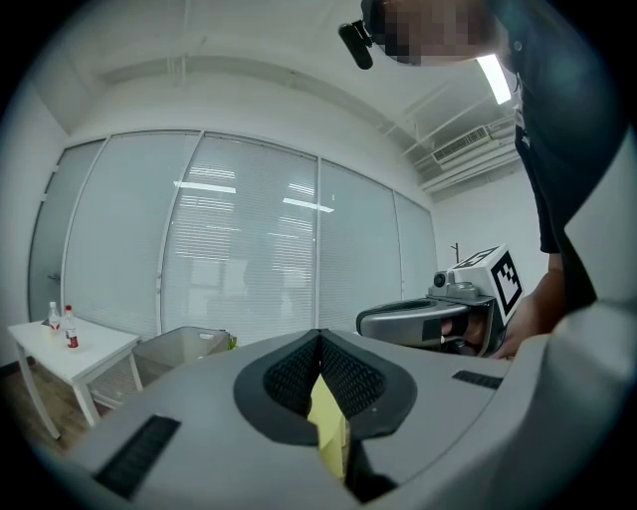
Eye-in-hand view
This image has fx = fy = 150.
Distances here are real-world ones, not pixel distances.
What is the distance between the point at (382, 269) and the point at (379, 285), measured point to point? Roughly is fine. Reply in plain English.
It comes to 17 cm.
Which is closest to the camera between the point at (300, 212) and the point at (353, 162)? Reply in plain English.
I'd say the point at (300, 212).
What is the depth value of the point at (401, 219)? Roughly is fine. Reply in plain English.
Close to 178 cm.
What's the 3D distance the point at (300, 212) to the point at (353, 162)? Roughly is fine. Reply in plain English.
That's roughly 99 cm.
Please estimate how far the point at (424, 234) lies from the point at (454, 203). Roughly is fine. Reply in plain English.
Looks like 99 cm.
